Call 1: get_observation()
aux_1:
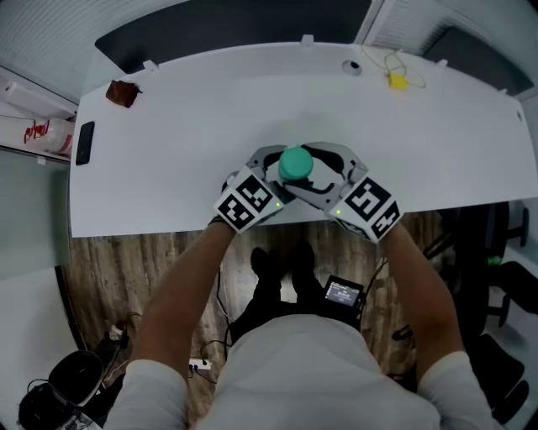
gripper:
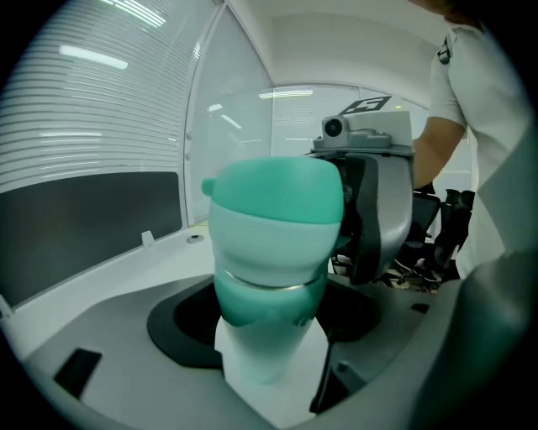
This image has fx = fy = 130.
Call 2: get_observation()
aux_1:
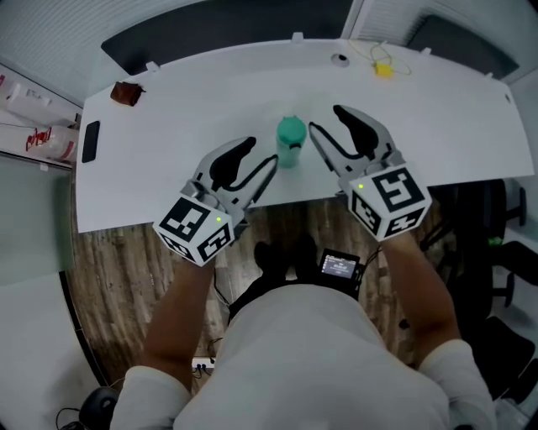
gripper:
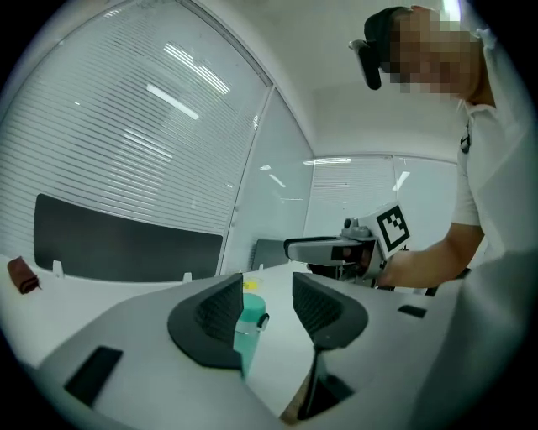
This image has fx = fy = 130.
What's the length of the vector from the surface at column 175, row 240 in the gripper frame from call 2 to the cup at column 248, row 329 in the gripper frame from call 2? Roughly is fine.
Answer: 46 centimetres
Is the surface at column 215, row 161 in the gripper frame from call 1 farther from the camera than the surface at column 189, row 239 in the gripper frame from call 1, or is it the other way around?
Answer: the surface at column 215, row 161 in the gripper frame from call 1
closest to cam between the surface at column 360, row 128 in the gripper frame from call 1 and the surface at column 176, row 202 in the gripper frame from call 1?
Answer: the surface at column 360, row 128 in the gripper frame from call 1
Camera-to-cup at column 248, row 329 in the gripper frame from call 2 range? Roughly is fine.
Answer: 15 centimetres
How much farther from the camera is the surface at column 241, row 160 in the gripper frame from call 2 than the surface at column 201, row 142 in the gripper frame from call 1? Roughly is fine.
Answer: 20 centimetres
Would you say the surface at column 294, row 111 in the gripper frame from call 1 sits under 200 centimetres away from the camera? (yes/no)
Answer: yes
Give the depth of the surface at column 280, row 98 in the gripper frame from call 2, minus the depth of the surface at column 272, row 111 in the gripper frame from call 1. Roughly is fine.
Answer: -40 centimetres
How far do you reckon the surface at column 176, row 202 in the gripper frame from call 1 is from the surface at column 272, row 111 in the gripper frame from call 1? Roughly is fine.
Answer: 168 centimetres
